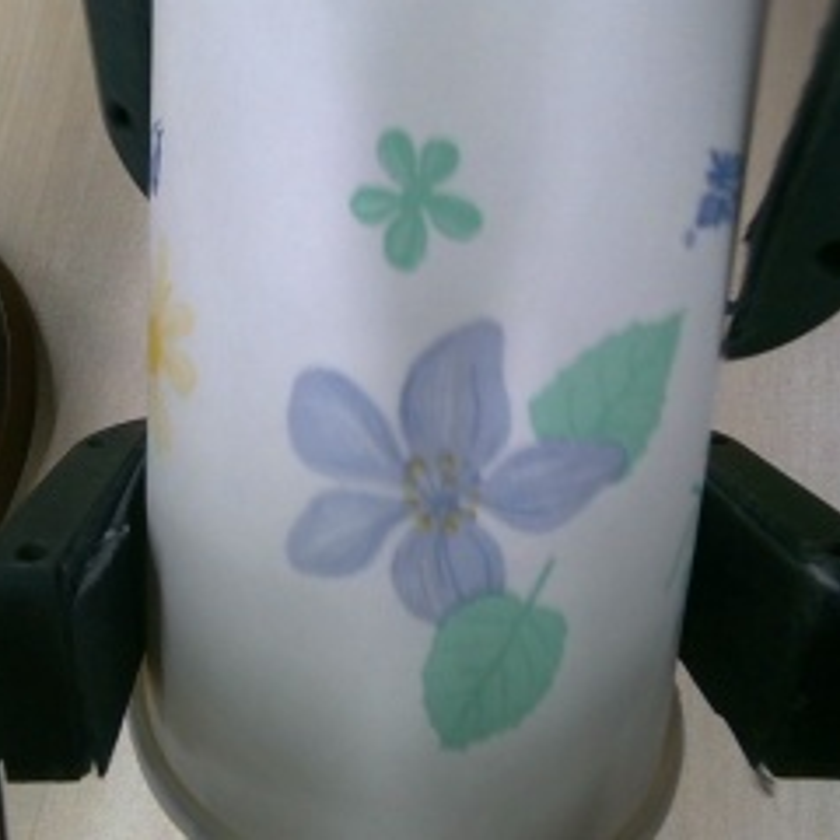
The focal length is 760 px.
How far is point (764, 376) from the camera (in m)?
0.144
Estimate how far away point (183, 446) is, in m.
0.061
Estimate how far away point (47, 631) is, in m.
0.061
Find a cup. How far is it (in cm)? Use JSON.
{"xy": [446, 169], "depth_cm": 4.7}
